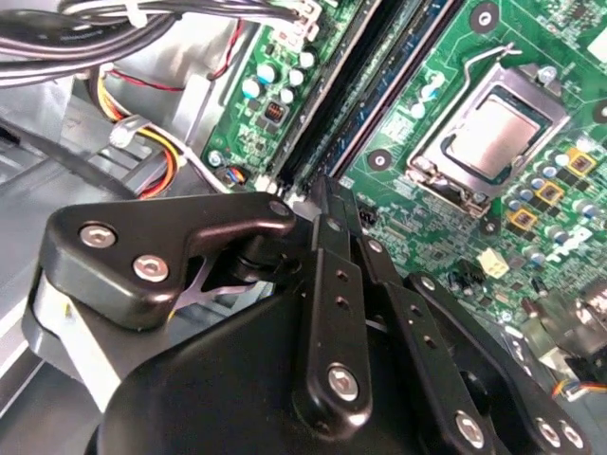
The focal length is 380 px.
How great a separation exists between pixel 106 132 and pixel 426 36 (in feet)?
0.49

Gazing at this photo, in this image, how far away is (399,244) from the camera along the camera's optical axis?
0.716ft

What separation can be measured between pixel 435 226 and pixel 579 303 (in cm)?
11.0

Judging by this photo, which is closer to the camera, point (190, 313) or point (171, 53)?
point (171, 53)

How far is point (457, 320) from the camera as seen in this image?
109 mm

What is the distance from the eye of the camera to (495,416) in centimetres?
9.1

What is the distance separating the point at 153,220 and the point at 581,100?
192mm

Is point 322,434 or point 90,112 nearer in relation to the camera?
point 322,434

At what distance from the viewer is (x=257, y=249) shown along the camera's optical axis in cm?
11.1

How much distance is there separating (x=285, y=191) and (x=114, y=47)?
96 mm

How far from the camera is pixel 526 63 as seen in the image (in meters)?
0.16

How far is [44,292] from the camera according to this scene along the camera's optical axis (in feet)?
0.25

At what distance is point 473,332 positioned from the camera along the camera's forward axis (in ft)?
0.35

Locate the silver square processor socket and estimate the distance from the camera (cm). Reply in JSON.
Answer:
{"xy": [493, 128], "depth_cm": 17.4}

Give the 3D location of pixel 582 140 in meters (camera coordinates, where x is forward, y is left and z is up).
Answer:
(0.179, -0.136, 0.040)

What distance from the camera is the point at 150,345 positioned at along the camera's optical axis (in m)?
0.07

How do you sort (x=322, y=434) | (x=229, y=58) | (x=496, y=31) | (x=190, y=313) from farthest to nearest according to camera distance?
(x=190, y=313), (x=229, y=58), (x=496, y=31), (x=322, y=434)

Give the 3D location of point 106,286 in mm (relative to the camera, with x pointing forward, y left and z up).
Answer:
(69, 36, -11)
